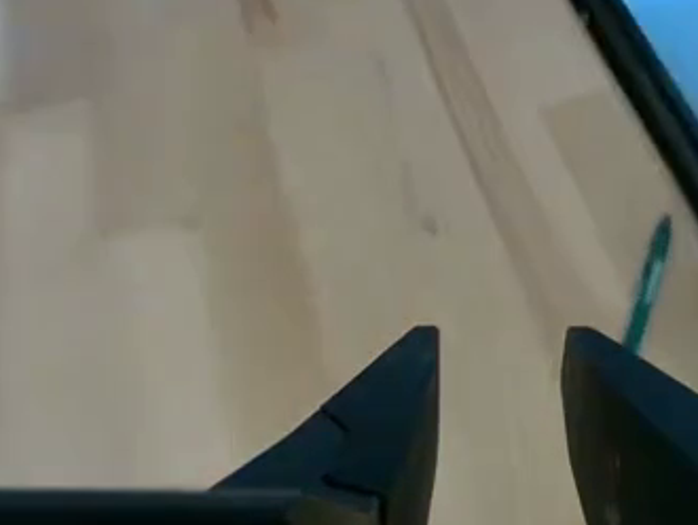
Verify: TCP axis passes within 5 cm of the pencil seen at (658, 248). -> No
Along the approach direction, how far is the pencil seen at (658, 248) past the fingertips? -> 21.0 cm
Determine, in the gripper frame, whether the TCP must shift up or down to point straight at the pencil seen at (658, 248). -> Down
